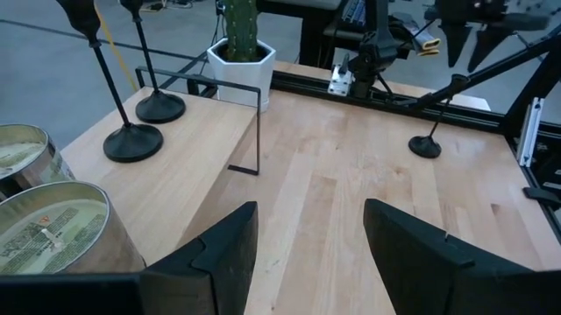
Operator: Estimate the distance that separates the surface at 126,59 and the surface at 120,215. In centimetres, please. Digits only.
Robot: 293
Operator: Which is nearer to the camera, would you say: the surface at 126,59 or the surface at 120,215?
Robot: surface at 120,215
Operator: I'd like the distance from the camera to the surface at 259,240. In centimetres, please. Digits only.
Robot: 43
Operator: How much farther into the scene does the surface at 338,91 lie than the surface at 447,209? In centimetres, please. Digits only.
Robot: 25
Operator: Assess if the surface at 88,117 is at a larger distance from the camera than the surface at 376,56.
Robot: yes
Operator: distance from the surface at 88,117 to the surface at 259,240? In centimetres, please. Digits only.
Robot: 208
